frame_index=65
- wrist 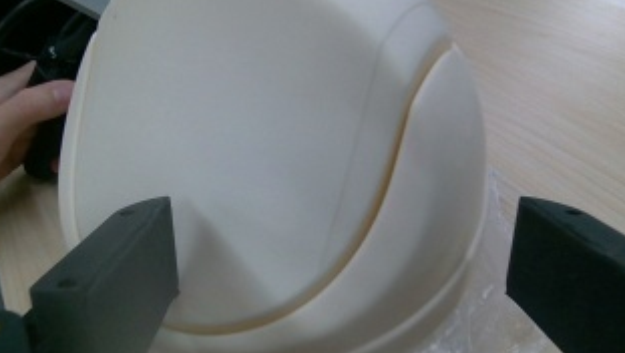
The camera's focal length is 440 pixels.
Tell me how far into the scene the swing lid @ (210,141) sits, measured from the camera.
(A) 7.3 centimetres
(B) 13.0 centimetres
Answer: (B)
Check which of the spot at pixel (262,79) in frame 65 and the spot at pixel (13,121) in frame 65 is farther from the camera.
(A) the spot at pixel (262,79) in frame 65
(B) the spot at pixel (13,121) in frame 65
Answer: (B)
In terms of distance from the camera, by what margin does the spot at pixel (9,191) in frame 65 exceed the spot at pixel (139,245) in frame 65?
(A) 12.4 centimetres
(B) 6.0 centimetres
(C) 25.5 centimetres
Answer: (C)
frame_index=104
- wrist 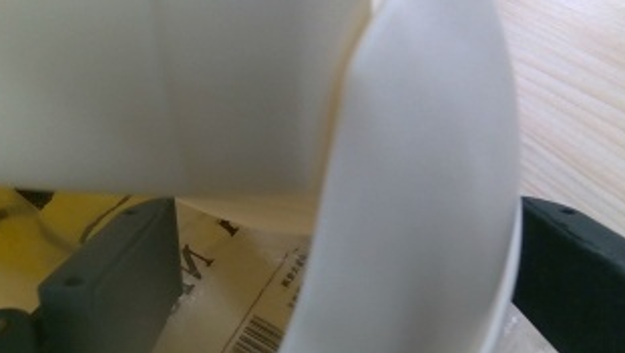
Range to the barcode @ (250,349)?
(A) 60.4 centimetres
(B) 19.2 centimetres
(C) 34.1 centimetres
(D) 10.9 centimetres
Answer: (B)
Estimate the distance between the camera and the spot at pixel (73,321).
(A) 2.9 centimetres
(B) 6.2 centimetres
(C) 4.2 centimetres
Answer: (B)
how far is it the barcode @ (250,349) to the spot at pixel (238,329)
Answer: 1.1 centimetres
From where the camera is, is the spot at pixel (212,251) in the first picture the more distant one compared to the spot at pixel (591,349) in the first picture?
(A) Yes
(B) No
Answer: (A)
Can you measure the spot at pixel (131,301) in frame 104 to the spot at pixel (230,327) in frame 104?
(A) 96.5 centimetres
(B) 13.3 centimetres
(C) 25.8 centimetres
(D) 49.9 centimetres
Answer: (B)
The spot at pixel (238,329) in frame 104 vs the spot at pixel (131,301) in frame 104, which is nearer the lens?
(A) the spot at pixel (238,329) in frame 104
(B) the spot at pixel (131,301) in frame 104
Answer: (B)
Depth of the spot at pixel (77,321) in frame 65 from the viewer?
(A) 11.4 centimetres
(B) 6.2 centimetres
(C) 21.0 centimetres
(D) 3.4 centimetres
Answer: (B)
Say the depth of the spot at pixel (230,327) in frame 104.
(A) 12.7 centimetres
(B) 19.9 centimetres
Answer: (B)
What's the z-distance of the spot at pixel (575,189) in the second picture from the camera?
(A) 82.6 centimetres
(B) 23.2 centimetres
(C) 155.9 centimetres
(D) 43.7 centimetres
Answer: (B)
